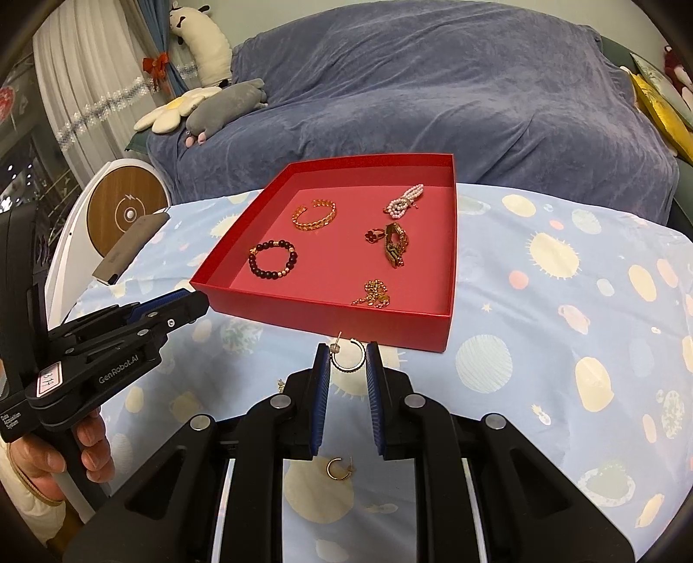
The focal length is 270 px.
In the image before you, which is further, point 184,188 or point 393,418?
point 184,188

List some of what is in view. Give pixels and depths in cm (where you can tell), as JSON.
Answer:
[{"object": "gold hoop earring", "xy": [348, 355]}, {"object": "spotted tablecloth", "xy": [541, 329], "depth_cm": 17.6}]

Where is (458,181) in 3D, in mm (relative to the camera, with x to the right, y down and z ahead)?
(316, -282, 669)

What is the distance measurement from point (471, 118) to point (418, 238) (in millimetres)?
569

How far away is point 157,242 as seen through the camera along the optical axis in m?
0.426

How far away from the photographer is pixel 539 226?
0.825 feet

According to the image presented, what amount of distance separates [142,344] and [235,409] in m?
0.121

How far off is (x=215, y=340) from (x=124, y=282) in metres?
0.291

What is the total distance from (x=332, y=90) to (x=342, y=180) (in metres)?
0.870

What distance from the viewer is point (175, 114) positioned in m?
0.914

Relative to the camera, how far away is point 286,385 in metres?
0.090

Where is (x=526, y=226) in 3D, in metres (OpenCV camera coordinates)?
(0.209, -0.064, 0.255)

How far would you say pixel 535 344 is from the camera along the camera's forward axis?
0.170 meters

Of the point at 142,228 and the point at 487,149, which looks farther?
the point at 487,149

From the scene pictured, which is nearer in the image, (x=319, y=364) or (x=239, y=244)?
(x=319, y=364)

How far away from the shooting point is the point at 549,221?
254 mm

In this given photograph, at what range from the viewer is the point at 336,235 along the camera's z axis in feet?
1.010

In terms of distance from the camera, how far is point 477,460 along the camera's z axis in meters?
0.059
